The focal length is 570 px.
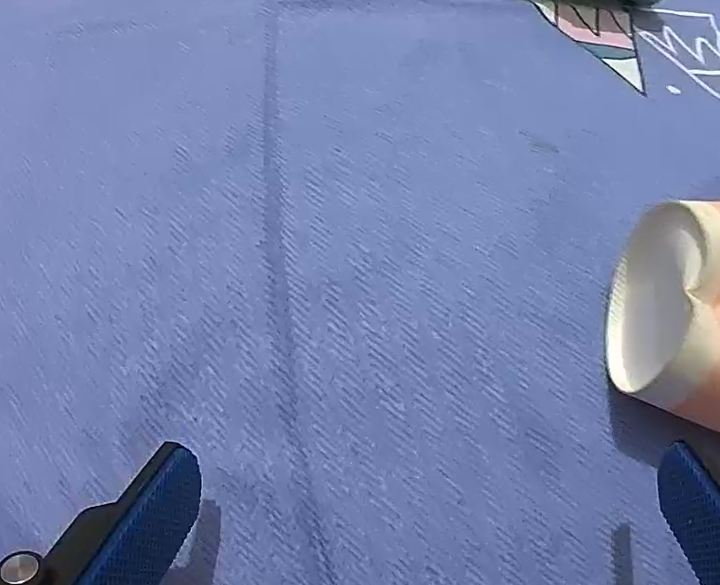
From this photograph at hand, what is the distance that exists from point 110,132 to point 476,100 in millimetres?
136

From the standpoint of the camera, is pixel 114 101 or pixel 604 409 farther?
pixel 114 101

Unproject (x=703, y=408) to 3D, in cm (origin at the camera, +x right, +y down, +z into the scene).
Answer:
(8.4, 2.9, 12.1)

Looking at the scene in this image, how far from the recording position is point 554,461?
13.8cm

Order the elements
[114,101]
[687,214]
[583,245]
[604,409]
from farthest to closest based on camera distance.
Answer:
1. [114,101]
2. [583,245]
3. [604,409]
4. [687,214]

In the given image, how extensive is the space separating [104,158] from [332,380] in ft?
0.370

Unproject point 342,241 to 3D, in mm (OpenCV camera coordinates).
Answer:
(-5, -15, 168)

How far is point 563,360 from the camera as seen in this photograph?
152mm

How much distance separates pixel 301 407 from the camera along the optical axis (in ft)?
0.471

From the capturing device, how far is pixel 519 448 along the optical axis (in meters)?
0.140

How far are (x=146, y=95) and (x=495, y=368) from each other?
159 mm

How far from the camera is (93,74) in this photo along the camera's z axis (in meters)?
0.204

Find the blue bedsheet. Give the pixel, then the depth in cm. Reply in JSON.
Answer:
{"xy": [169, 188], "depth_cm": 17.6}

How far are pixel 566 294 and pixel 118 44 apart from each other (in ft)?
0.672

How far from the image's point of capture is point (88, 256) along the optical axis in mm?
162

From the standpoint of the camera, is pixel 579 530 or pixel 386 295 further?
pixel 386 295

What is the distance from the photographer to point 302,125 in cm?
19.2

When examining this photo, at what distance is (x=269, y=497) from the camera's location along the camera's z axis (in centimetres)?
13.2
